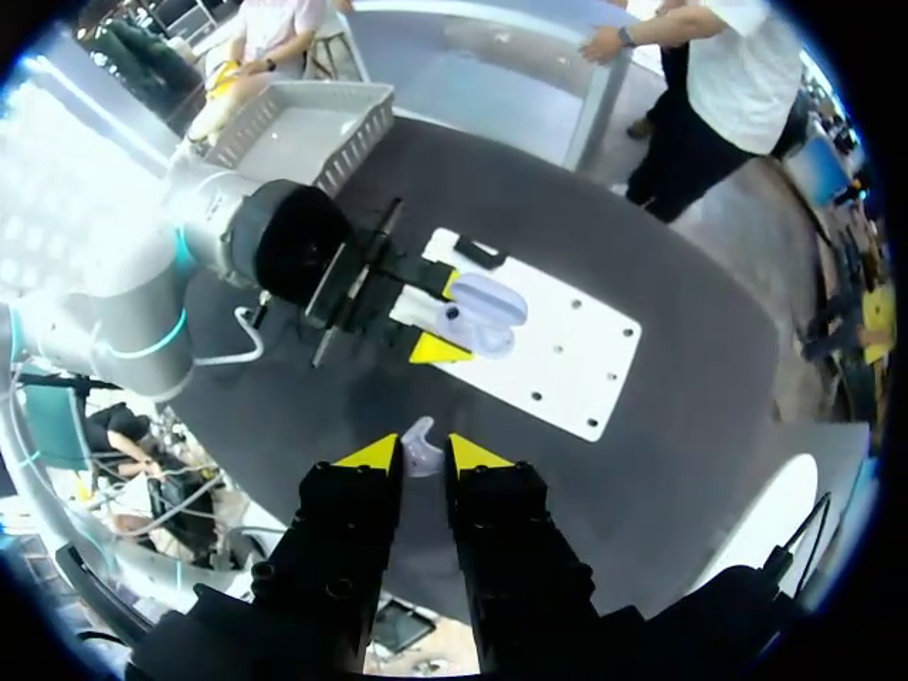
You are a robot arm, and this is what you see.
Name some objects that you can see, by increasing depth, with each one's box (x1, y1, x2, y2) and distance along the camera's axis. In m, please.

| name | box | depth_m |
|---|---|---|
| white perforated plate | [392, 228, 641, 441] | 0.325 |
| gray plastic basket | [204, 81, 393, 197] | 0.437 |

